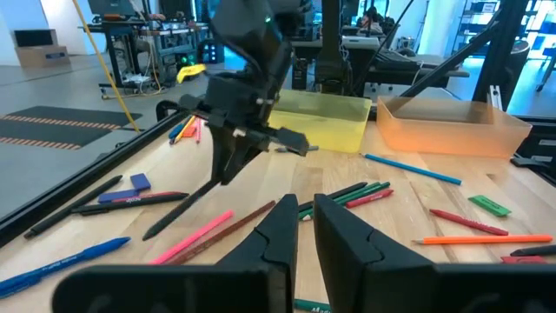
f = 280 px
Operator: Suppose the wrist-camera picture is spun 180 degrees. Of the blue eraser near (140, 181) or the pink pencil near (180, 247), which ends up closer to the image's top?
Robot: The pink pencil
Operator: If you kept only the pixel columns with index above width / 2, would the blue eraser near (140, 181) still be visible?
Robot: No
